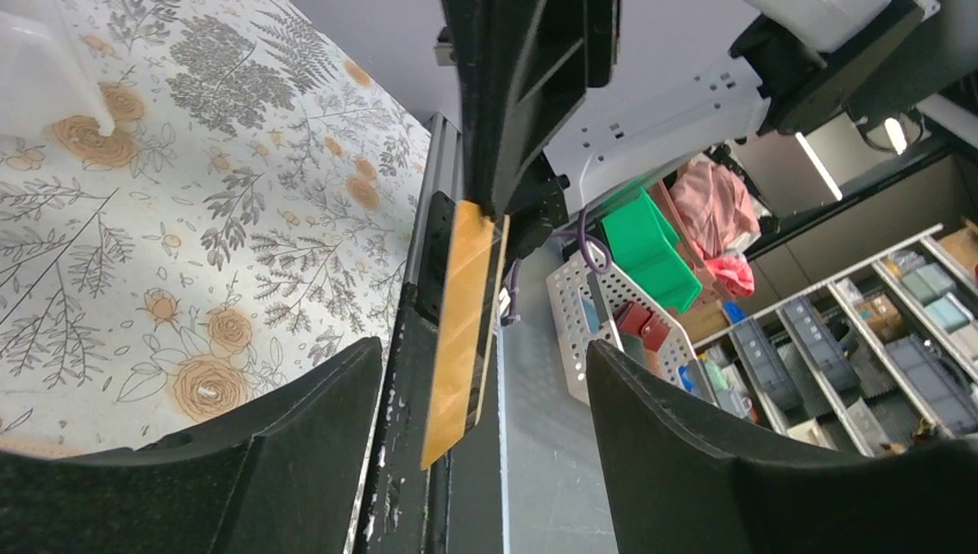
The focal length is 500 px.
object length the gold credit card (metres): 0.079
